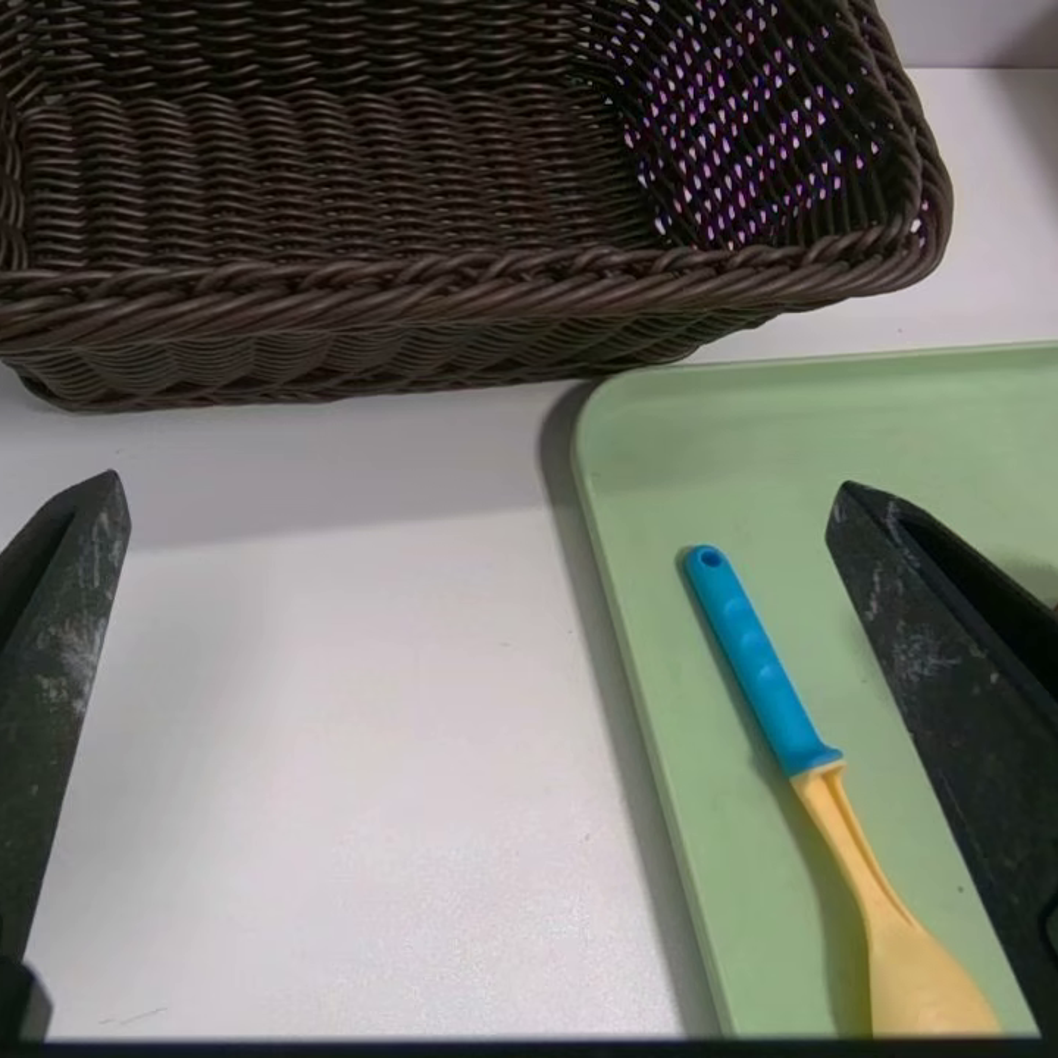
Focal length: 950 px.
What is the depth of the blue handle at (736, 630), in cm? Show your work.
True size ≈ 7.4 cm
Edges: (691, 553), (815, 767)
Size in the image = √((815 - 691)² + (767 - 553)²) = 247 px
Distance = focal length · true size / size in the image = 950 · 7.4 / 247 = 28.5 cm
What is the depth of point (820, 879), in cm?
27.5
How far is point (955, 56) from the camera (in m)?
0.448
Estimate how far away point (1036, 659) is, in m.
0.088
